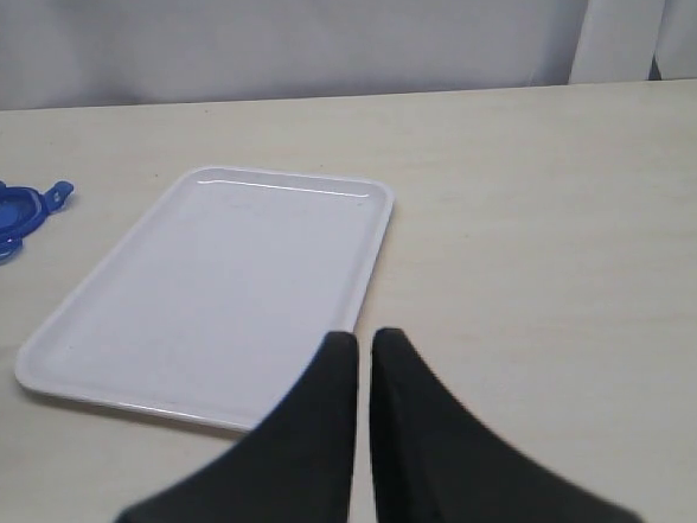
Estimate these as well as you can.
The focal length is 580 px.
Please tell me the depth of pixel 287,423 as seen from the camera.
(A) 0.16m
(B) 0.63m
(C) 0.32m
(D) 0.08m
(D) 0.08m
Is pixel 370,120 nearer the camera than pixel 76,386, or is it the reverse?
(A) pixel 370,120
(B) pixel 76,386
(B) pixel 76,386
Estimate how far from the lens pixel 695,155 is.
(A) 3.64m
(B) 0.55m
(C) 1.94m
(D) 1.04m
(B) 0.55m
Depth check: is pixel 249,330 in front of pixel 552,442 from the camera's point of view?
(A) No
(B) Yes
(A) No
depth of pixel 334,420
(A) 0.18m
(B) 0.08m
(B) 0.08m
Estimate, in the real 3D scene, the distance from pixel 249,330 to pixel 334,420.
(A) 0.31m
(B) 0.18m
(A) 0.31m
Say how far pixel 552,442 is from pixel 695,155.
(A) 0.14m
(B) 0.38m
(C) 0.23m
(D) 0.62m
(B) 0.38m
